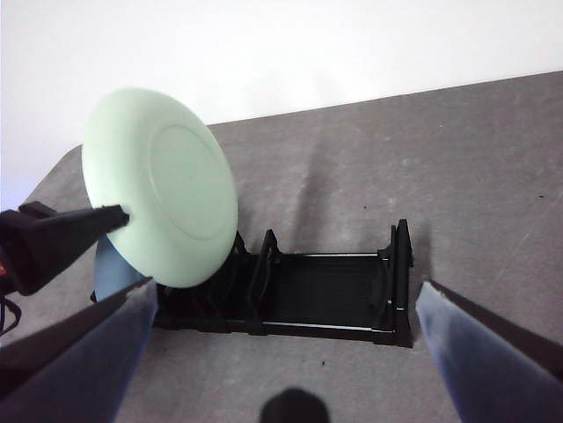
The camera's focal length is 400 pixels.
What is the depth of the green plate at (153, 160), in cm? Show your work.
Actual size ~ 19.6 cm
Edges: (113, 92), (207, 276)
Size in pixels = sqrt((207 - 113)**2 + (276 - 92)**2) = 207 px
Distance = focal length * actual size / size in pixels = 400 * 19.6 / 207 = 37.9 cm
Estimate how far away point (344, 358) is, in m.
0.448
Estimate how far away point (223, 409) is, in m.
0.449
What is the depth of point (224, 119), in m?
0.895
